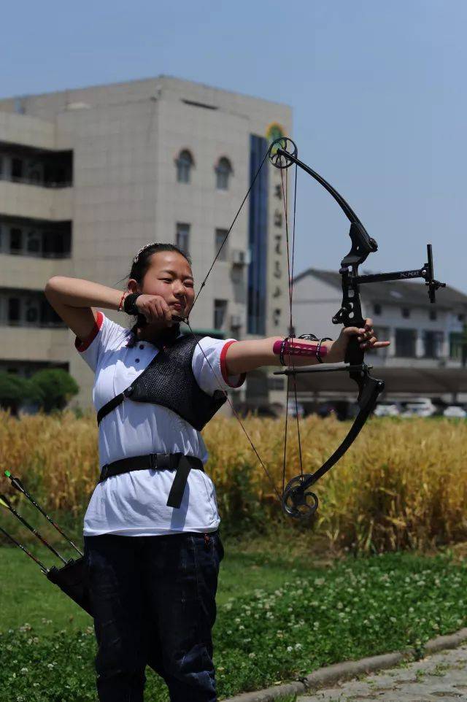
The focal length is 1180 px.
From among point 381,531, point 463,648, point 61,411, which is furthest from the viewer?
point 61,411

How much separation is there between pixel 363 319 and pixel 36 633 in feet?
16.2

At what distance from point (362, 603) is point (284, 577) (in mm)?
2739

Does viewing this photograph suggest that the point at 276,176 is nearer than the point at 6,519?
No

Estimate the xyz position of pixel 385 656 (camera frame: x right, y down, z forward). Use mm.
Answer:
(962, 1931, 7438)

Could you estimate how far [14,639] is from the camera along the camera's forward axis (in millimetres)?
7484

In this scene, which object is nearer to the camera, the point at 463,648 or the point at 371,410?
the point at 371,410

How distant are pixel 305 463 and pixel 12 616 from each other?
6110mm

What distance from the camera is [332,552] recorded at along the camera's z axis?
42.5 ft

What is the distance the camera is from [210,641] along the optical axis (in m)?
4.40

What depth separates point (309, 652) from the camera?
24.1 ft

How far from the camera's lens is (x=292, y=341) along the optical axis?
168 inches

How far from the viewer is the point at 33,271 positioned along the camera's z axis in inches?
2394

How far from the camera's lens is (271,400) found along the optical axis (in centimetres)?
6600

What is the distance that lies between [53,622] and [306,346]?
5.17m

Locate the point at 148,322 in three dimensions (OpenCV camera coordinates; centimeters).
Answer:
(-32, -11, 436)

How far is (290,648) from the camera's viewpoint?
730 centimetres

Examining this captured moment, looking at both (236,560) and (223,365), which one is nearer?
(223,365)

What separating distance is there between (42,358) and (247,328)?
490 inches

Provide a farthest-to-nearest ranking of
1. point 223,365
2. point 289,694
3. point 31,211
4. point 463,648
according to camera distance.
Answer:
point 31,211
point 463,648
point 289,694
point 223,365

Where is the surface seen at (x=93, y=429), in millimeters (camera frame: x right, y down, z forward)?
(-1927, 1082, 16219)

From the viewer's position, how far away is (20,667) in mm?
6652

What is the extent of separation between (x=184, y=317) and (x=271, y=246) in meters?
65.3
